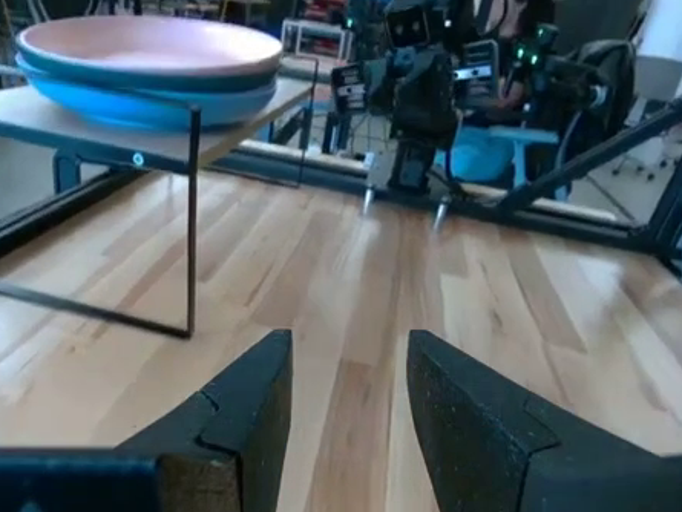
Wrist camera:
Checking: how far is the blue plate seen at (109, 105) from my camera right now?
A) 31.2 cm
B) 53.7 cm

A

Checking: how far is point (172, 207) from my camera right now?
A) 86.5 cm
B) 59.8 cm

B

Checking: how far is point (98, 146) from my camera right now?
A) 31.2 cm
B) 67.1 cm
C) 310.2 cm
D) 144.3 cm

A

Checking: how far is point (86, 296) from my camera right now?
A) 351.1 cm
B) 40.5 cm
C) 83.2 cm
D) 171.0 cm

B

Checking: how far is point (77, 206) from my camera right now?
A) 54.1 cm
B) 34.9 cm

A

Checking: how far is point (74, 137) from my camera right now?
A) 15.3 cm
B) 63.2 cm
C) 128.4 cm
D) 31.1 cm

D

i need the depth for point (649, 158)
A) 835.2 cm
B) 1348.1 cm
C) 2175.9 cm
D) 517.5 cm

D

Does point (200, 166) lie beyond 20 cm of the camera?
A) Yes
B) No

A

